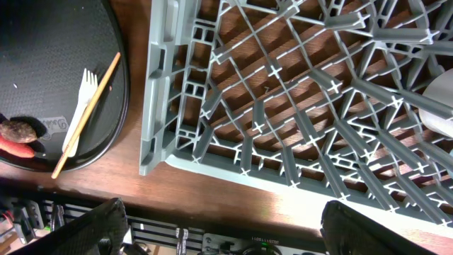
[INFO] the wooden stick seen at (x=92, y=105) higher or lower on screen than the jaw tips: higher
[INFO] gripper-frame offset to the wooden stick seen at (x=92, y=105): 190 mm left, 36 mm down, 236 mm forward
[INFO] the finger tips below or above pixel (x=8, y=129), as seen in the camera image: below
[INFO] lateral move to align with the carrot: 336 mm left
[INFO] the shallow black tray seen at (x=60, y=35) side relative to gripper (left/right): left
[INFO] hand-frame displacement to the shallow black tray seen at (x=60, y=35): 222 mm left, 57 mm up, 256 mm forward
